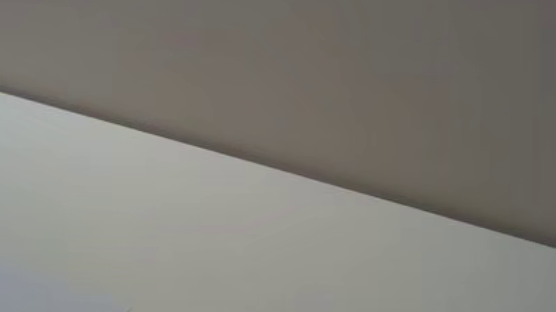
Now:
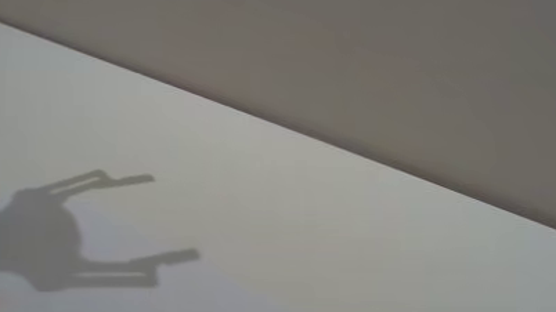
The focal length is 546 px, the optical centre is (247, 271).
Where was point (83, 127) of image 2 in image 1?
out of view
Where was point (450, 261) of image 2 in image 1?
[124, 191]
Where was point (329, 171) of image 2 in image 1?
[33, 129]
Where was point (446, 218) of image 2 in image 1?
[131, 157]
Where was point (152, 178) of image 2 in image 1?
out of view
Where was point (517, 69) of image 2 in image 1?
[165, 22]
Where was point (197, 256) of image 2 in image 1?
out of view
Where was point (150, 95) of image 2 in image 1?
out of view
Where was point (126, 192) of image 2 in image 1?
out of view
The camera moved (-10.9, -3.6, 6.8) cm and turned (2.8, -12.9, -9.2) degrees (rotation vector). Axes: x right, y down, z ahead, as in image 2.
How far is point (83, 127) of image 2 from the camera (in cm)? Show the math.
Match in image 1: out of view, so can't triangulate
Depth ~ 41.0 cm
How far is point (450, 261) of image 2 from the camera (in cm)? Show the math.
Match in image 1: (124, 191)
Lens distortion: small
With the camera's turn undone = (124, 191) rotated by (-2.8, 12.9, 9.2) degrees = (261, 211)
Disparity in x = 261 - 450 = -189 px
Pixels from centre = 261 - 247 = 14 px
Depth = (focal length * move right - pixels from centre * move ahead) / disparity = (546 * (-10.9) - 14 * 6.8) / (-189) = (-5951.4 - 95.2) / (-189) = -6046.6 / (-189) = 32.0 cm
